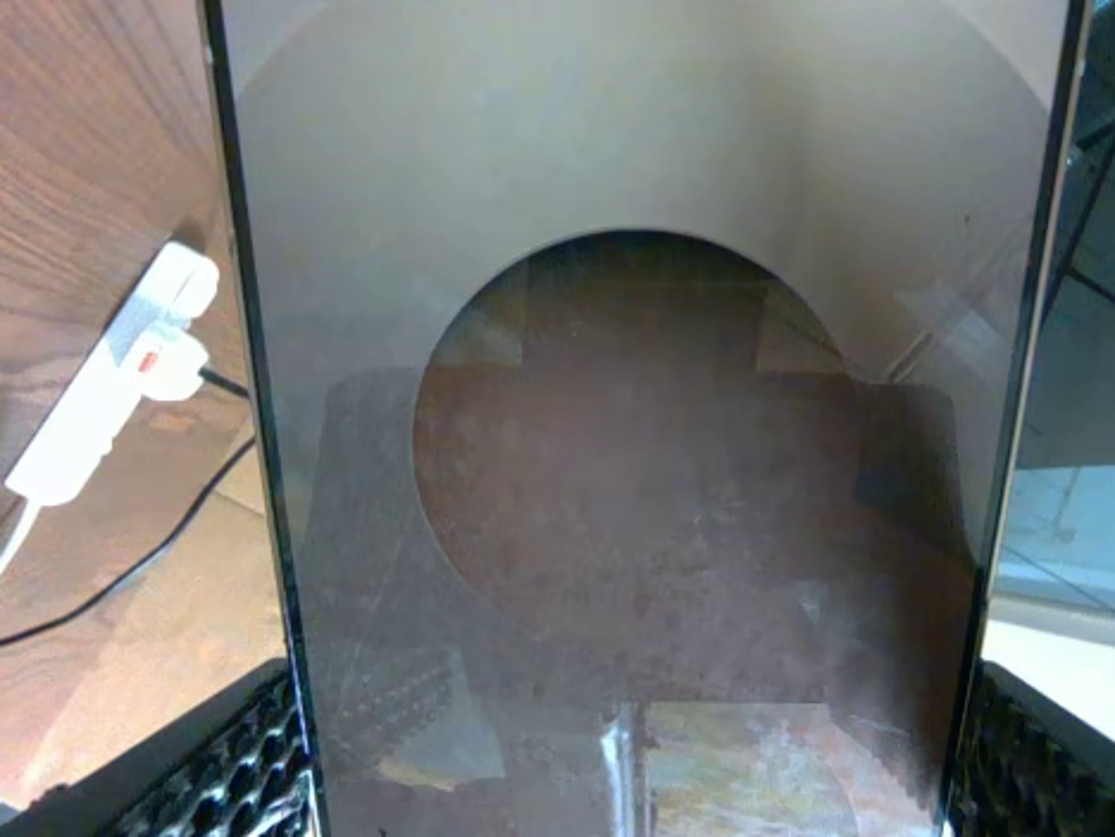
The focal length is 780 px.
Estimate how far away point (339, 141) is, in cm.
7.4
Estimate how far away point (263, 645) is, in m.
1.035
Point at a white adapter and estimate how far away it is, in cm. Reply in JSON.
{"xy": [146, 358], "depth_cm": 54.1}
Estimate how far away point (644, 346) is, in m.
0.081
